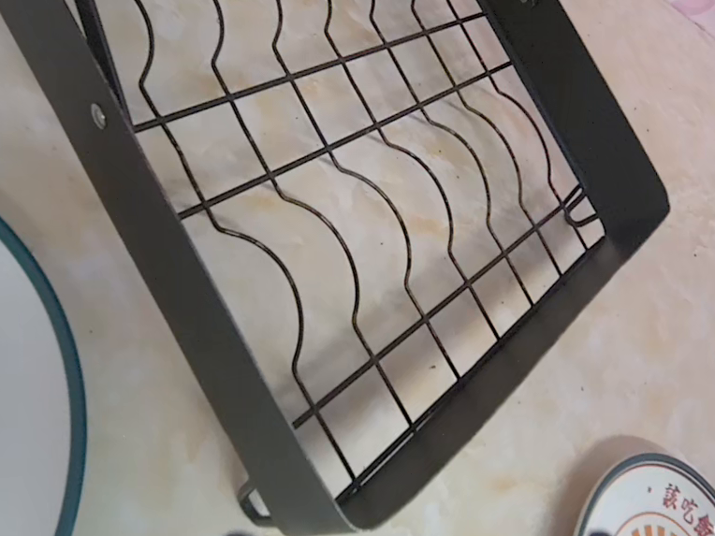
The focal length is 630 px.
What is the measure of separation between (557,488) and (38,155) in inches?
11.58

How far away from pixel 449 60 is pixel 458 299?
5.57 inches

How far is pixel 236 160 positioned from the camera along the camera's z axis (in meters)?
0.289

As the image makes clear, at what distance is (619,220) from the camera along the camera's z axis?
0.395 metres

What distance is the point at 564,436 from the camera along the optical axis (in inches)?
14.11

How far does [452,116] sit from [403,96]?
0.038m

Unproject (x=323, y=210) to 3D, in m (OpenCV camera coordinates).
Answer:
(-0.015, -0.027, 0.305)

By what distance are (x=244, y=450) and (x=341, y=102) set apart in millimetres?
167

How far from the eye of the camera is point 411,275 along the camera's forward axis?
326 mm

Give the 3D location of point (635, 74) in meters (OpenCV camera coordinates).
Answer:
(0.253, -0.165, 0.534)

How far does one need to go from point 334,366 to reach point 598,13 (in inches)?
16.47

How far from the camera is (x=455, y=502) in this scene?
0.310m

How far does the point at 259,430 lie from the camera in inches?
8.56

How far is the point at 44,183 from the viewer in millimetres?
257

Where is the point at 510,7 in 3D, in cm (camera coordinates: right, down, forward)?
(10.0, -15.8, 38.6)

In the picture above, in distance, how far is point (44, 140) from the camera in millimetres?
261

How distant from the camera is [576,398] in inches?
14.70
